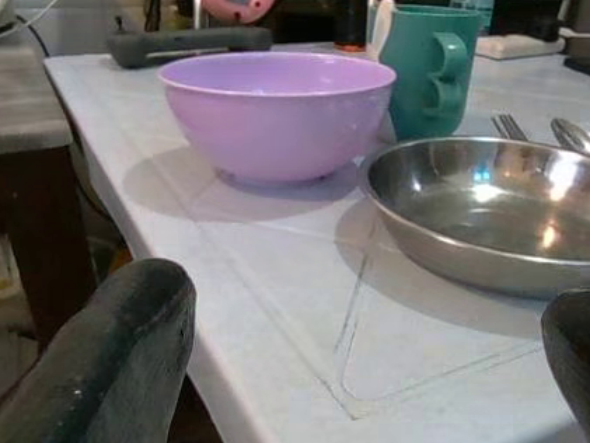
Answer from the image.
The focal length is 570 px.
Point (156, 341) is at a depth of 8.2 cm.
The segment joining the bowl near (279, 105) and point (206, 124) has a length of 4.7 cm.
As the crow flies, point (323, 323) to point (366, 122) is 13.7 cm.
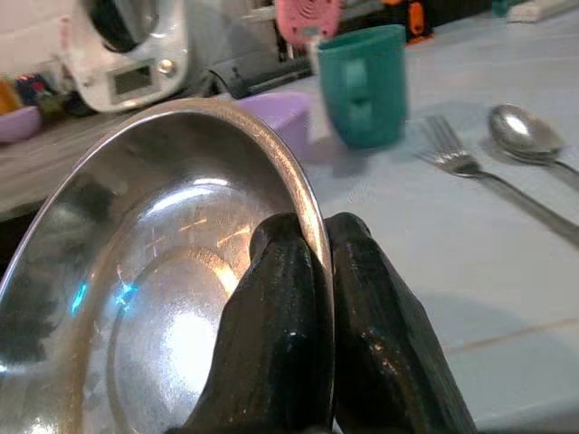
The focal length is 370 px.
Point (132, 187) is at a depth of 16.6 cm.
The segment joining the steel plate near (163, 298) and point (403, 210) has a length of 16.7 cm.
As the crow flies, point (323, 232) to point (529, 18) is 74.3 cm.
